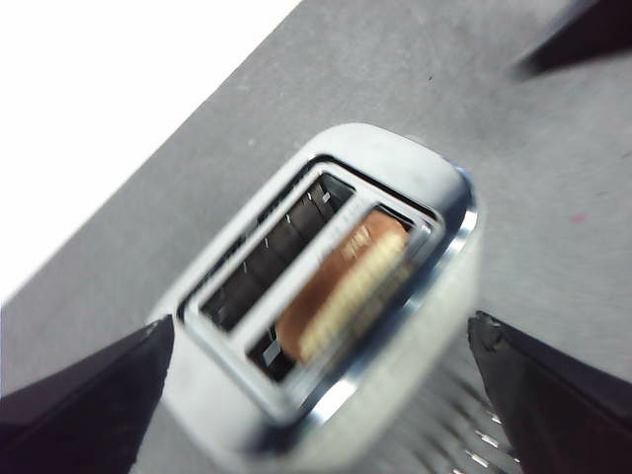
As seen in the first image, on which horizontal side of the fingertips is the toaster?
right
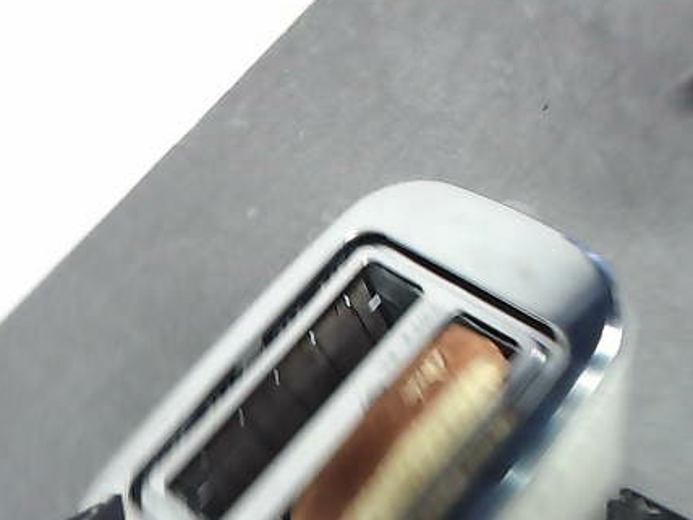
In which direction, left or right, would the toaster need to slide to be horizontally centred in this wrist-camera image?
left
